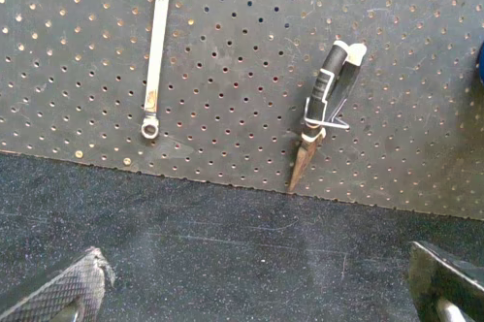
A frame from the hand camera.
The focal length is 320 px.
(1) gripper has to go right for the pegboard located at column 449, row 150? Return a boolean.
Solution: True
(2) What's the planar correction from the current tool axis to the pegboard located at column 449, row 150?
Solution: It's 21.7cm to the right and 9.0cm down.
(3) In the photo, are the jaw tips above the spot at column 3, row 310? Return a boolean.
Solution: True.
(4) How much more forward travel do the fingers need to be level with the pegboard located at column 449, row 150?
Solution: 26.5cm ahead.
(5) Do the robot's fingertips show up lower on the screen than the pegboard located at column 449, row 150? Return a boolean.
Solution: True.
